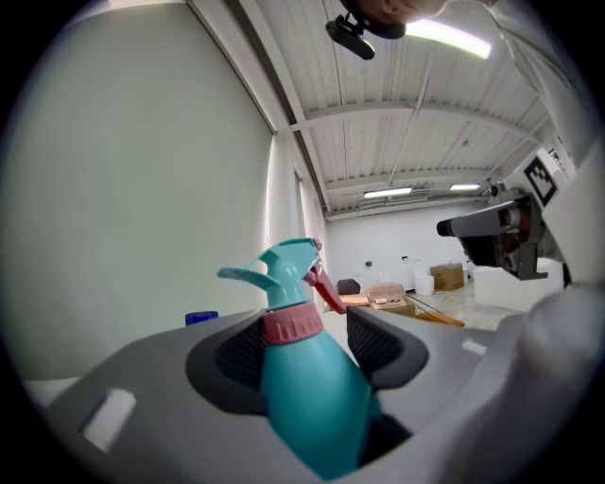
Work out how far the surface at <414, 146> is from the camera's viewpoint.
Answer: About 188.3 centimetres.
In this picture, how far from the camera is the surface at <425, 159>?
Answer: I'd say 213.2 centimetres.
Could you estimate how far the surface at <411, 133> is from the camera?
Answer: Around 164.7 centimetres.
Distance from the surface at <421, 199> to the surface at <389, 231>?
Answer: Just about 123.9 centimetres.
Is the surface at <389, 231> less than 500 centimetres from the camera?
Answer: Yes
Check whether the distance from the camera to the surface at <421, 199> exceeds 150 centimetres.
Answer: Yes
